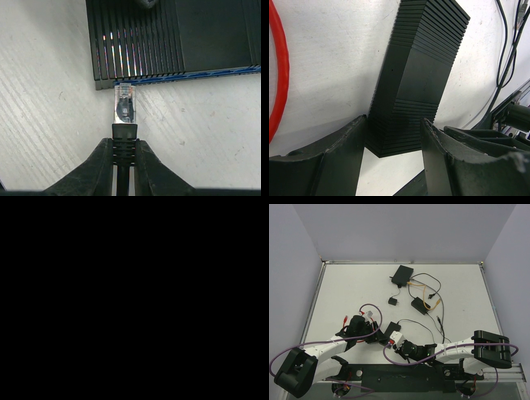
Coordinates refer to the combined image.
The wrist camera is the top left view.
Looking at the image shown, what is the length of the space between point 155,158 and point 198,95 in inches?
3.04

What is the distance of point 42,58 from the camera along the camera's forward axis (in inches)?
6.81

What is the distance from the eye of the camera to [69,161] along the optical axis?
16.5cm

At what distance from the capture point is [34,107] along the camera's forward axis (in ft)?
0.553

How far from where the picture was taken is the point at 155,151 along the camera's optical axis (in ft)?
0.557

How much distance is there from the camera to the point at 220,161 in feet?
0.562

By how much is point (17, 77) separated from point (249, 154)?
0.155 metres

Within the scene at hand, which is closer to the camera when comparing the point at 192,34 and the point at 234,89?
the point at 192,34

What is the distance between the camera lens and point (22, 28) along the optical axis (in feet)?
0.573

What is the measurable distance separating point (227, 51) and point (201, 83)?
30 millimetres

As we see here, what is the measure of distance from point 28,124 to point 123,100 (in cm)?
6.5

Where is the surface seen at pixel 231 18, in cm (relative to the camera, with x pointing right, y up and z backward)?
(5.7, 4.5, -15.7)

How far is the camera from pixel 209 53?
0.153 m

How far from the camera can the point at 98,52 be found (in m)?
0.154

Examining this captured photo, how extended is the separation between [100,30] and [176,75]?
49 mm

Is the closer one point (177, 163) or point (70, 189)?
point (70, 189)

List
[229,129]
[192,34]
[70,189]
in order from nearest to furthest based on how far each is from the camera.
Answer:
1. [70,189]
2. [192,34]
3. [229,129]

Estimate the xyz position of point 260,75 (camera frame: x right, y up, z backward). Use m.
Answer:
(0.086, 0.015, -0.181)

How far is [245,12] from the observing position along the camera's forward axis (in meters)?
0.158

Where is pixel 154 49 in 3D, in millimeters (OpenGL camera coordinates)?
(13, 27, -152)

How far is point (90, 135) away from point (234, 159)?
93 mm

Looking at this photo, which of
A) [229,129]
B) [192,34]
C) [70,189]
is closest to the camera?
[70,189]
